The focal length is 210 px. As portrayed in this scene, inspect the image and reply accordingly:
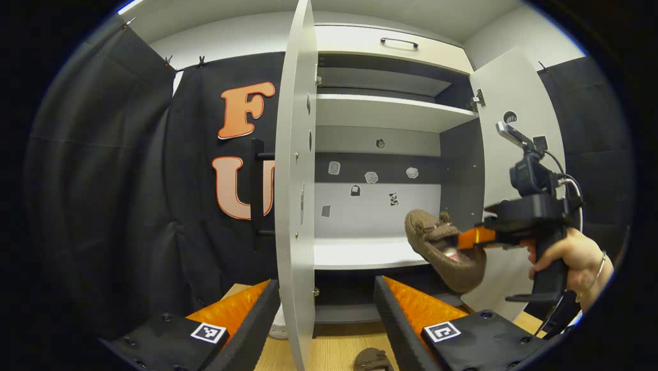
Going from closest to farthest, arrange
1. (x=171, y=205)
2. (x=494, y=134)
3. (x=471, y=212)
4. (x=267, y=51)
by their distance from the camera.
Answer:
1. (x=494, y=134)
2. (x=471, y=212)
3. (x=171, y=205)
4. (x=267, y=51)

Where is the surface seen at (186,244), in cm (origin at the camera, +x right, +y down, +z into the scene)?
(-65.6, 30.4, 73.8)

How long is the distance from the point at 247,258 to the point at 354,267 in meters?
0.644

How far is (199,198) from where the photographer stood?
84.2 centimetres

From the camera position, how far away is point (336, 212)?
0.766m

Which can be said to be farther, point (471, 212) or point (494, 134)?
point (471, 212)

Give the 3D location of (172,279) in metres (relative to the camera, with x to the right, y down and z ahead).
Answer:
(-0.678, 0.464, 0.602)

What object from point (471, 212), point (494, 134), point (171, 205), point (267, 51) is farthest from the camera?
point (267, 51)

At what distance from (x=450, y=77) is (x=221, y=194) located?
1.096m

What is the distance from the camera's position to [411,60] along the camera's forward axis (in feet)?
1.578

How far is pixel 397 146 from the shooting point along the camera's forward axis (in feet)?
2.503

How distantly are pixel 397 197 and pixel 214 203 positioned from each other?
82.2 cm

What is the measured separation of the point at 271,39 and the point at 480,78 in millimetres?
1253

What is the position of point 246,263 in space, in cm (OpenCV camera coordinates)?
(-40.5, 43.5, 87.7)

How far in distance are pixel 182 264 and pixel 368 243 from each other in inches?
32.71

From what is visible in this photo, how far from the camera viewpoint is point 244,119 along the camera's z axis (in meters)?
0.865

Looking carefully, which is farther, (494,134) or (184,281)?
(184,281)

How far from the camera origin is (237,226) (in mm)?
875

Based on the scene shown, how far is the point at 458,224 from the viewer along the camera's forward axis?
2.018 feet

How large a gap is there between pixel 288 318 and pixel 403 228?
67.8 centimetres

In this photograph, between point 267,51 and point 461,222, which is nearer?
point 461,222

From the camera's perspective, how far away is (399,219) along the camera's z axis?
0.775m

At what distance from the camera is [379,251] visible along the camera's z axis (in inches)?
21.94
